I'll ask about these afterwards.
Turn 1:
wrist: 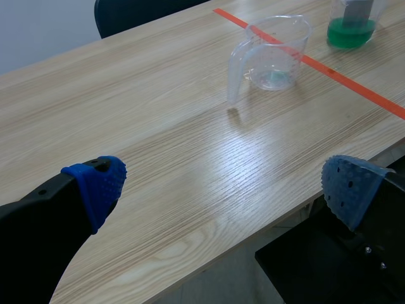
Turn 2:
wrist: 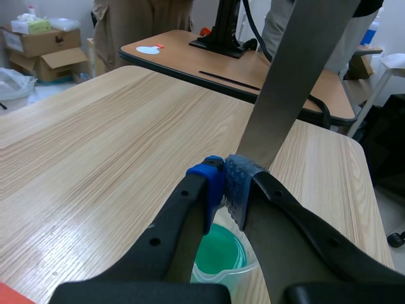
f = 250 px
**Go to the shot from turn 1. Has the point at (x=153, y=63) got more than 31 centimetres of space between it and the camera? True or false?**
true

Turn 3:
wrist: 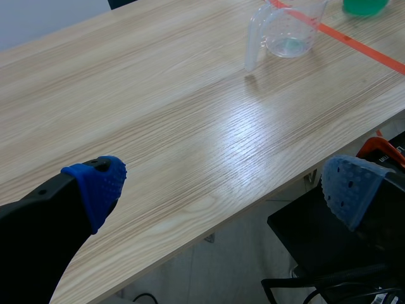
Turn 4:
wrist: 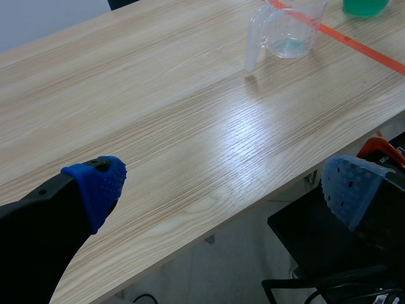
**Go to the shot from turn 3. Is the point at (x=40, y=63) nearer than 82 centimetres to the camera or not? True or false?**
true

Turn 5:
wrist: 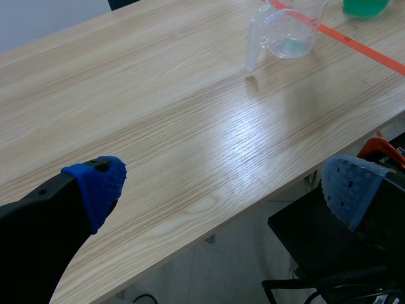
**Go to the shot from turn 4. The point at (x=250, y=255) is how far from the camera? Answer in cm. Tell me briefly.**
The camera is 95.6 centimetres from the point at (x=250, y=255).

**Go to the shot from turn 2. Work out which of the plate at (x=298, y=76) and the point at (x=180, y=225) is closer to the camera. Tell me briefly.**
It looks like the point at (x=180, y=225) is nearer.

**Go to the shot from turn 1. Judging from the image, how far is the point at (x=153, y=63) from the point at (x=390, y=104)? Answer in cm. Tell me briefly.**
41.6 centimetres or so.

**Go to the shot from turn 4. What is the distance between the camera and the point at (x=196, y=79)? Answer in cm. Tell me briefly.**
About 41.0 centimetres from the camera.

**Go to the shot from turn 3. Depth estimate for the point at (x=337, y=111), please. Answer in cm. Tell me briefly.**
33.4 centimetres from the camera.

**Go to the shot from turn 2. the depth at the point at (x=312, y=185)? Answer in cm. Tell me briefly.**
39.9 centimetres, roughly.

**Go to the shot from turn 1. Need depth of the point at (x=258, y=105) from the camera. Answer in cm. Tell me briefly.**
About 38.7 centimetres.

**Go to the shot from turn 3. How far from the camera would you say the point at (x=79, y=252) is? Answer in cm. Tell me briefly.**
That's 26.6 centimetres.

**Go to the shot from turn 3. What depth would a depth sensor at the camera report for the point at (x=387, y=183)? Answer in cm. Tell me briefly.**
Somewhere near 7.9 centimetres.

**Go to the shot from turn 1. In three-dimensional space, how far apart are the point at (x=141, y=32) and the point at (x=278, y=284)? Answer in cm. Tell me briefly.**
Around 63.0 centimetres, point to point.

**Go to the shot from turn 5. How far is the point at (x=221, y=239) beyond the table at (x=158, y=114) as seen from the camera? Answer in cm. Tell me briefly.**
The gap is 63.2 centimetres.

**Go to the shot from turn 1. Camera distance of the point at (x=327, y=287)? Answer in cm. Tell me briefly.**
Around 43.0 centimetres.

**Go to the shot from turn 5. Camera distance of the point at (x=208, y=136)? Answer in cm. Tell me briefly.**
It's about 33.7 centimetres away.

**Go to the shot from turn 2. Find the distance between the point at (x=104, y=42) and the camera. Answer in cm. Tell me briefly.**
Its depth is about 104.7 centimetres.

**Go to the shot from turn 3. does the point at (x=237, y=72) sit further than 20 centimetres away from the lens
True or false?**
true

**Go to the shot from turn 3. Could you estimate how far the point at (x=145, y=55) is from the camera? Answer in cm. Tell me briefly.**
Depth: 46.7 centimetres.

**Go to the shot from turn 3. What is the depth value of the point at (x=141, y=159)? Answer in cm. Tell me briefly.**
32.8 centimetres from the camera.

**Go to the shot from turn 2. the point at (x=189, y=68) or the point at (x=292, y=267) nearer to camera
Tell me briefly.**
The point at (x=292, y=267), by the look of it.

